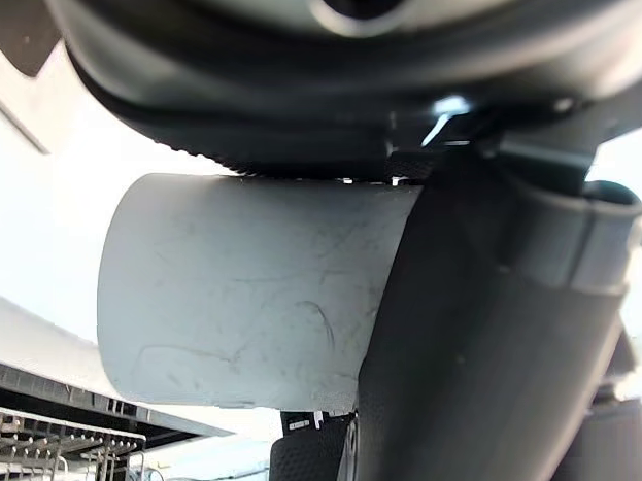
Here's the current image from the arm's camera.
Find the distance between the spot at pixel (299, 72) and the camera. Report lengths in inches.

Roughly 2.1 in.

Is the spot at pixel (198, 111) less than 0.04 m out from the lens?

No.

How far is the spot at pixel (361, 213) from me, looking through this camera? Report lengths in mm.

Roughly 79 mm.

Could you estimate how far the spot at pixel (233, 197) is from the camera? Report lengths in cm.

Roughly 8.3 cm.

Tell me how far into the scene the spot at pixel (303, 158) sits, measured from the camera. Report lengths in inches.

Roughly 3.0 in.

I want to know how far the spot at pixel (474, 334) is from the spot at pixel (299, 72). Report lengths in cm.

Roughly 5.2 cm.

